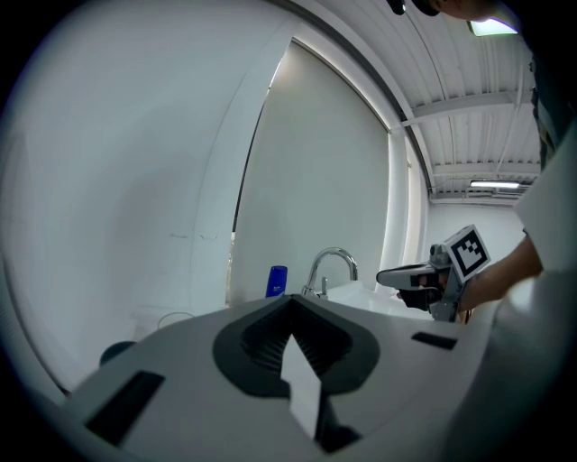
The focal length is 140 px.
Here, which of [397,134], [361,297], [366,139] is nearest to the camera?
[361,297]

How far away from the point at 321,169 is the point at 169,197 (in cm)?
67.3

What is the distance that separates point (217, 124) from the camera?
0.952 ft

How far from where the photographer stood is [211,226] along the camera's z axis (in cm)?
31.2

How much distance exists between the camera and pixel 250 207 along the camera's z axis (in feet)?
1.653

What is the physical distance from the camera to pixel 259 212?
0.524 metres

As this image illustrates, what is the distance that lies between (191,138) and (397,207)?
1651 millimetres

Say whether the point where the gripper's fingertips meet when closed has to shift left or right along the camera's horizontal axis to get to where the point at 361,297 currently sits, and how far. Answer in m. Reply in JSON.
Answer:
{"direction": "right", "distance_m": 0.371}

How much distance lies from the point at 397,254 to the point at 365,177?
83.4 centimetres

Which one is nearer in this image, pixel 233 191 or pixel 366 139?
pixel 233 191

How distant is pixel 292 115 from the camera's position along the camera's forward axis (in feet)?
1.866

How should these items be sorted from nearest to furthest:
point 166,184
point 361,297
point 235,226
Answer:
point 166,184
point 235,226
point 361,297

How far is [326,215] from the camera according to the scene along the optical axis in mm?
724

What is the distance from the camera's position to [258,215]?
0.523 meters

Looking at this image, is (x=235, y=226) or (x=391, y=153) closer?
(x=235, y=226)

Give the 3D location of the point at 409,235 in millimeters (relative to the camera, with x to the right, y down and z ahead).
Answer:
(1783, 67, 1633)

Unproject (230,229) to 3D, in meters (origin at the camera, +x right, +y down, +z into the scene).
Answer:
(-0.153, -0.002, 0.337)

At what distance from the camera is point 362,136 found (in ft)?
3.027

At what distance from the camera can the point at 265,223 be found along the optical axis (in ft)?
1.777

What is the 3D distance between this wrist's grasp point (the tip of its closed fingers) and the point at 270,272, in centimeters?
25.2

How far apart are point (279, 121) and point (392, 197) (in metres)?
1.345

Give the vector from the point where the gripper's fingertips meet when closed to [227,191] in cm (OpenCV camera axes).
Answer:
(-16.7, -15.4, 21.6)

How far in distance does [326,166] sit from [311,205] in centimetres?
25.7

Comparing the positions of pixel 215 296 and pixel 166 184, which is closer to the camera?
pixel 166 184

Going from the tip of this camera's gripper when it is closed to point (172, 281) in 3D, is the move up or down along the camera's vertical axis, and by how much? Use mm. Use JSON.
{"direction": "down", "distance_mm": 71}

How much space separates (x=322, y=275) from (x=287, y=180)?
1.774 ft

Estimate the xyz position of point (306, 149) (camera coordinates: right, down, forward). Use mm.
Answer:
(89, -412, 627)
